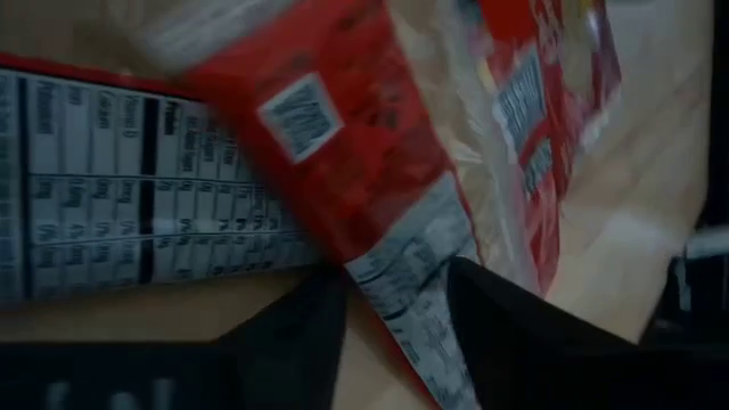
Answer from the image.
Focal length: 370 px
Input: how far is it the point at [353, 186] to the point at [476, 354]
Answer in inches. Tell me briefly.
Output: Estimated: 1.8in.
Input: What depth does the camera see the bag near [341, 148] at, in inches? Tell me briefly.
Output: Approximately 3.1in.
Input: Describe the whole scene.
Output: The photo is dark and somewhat blurry, looking down at a tan surface with packaged goods on it. A panel printed with a table of nutrition facts is on the left, a red packet with a square code printed on it is in the middle, and another red and clear package is to its right. Dark gripper fingers reach in from the bottom.
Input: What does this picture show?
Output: It shows a dim, close-up view of red packages with printed labels on a tan surface, with dark gripper fingers at the bottom edge.
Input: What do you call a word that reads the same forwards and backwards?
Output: It is called a palindrome.
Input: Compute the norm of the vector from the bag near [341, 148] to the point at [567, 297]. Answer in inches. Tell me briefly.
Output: Best guess: 8.0in.
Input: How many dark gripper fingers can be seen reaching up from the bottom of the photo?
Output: Two
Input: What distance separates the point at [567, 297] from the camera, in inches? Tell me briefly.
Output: About 8.7in from the camera.
